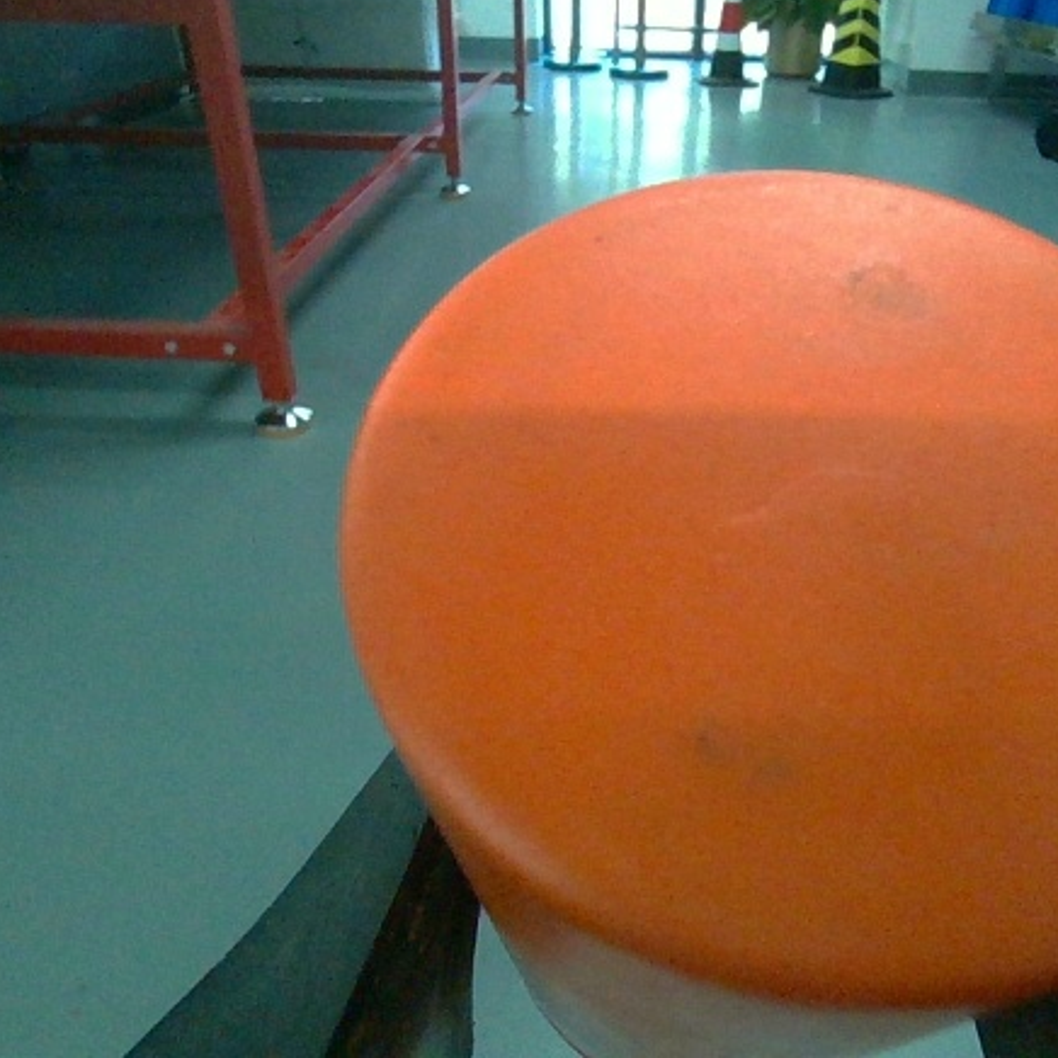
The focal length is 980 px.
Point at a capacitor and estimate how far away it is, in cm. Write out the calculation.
Location: (826, 573)
Endpoints: (629, 192), (1030, 995)
Apparent span = √((1030 − 629)² + (995 − 192)²) = 898 px
Actual span ≈ 6.1 cm
Depth = focal length × actual span / apparent span = 980 × 6.1 / 898 = 6.7 cm
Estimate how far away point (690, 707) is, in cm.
6.2
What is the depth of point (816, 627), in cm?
6.5
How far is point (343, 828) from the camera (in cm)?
7.6
